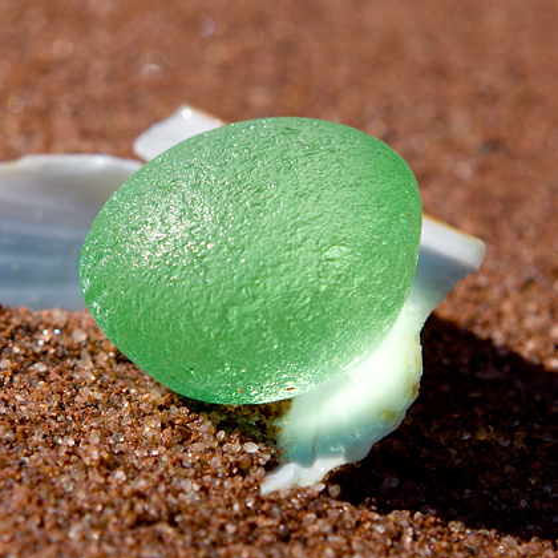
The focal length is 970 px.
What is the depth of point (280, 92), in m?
0.086
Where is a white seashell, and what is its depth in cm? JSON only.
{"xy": [44, 250], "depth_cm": 6.7}
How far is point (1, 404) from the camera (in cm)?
5.5
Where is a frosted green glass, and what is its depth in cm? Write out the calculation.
Position in the image: (255, 259)
Endpoints: (93, 315), (417, 201)
Span in the image = √((417 - 93)² + (315 - 201)²) = 343 px
Real span ≈ 1.8 cm
Distance from the camera = focal length × real span / span in the image = 970 × 1.8 / 343 = 5.1 cm
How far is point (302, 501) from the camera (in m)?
0.052
